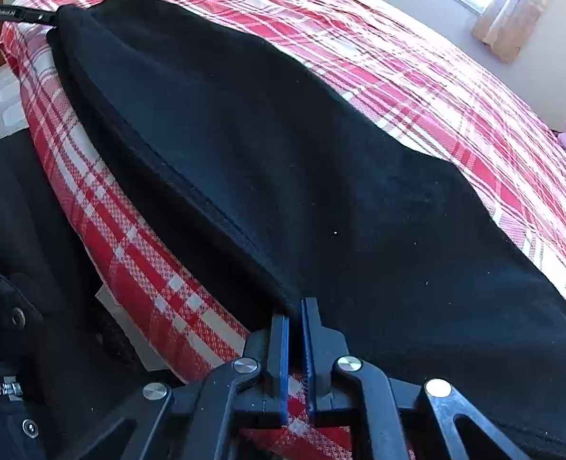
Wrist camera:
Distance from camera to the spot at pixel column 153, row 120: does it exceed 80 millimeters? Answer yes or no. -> Yes.
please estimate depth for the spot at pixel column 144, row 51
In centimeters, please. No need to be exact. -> 20 centimeters.
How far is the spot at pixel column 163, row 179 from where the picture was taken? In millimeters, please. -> Roughly 131 millimeters.
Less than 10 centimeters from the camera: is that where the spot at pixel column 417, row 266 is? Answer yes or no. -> No.
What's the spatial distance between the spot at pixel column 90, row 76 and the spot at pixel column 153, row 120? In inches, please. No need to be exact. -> About 3 inches.
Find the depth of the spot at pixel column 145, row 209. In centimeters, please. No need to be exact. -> Maybe 14 centimeters.
